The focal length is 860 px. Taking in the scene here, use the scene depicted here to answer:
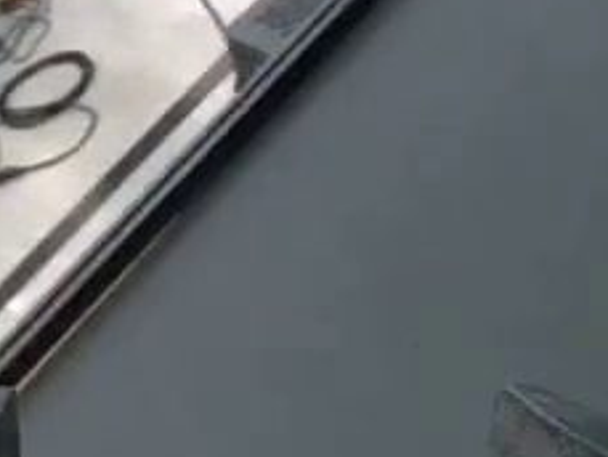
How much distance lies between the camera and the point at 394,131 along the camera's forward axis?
535 millimetres

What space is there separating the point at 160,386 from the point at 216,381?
1.33 inches

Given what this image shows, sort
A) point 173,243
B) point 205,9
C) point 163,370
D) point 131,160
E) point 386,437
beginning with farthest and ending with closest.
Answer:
point 205,9 → point 131,160 → point 173,243 → point 163,370 → point 386,437

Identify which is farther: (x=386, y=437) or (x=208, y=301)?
(x=208, y=301)

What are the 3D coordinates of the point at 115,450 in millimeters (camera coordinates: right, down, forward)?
(-103, 120, 452)

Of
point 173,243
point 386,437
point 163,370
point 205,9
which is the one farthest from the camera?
point 205,9

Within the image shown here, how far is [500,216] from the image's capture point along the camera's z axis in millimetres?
471

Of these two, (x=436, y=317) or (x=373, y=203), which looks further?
(x=373, y=203)

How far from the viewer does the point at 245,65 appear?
118.0cm

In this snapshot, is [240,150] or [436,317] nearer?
[436,317]

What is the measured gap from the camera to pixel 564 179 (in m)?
0.473

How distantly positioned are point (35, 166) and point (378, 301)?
1.846m

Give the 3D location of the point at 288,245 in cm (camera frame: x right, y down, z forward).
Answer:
(-1.1, 1.0, 50.5)

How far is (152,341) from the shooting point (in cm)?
49.2

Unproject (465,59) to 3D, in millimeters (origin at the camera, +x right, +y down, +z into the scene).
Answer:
(96, -102, 555)

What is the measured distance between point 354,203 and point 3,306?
5.035ft

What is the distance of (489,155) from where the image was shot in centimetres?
50.0

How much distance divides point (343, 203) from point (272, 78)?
0.120 m

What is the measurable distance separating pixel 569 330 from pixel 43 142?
197.2 centimetres

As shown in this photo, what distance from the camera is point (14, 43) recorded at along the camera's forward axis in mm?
2578

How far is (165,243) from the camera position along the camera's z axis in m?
0.539

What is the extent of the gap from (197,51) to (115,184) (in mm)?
440

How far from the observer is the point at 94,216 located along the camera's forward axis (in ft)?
6.388
